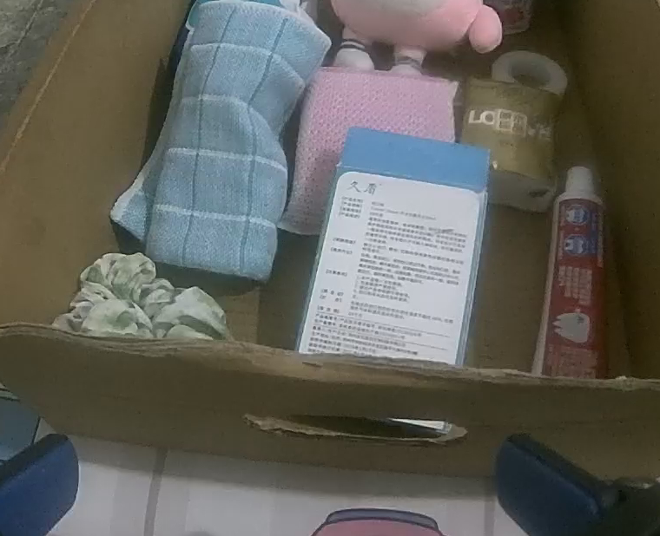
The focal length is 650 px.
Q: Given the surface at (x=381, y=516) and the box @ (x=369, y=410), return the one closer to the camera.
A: The box @ (x=369, y=410), it seems.
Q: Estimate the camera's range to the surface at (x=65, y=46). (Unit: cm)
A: Approximately 26.0cm.
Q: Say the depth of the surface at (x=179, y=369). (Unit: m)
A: 0.188m or so.
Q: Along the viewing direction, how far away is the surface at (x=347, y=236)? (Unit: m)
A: 0.289m from the camera.
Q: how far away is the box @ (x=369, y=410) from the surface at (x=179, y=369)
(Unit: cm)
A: It comes to 5.9cm.
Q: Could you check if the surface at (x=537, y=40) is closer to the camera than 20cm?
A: no
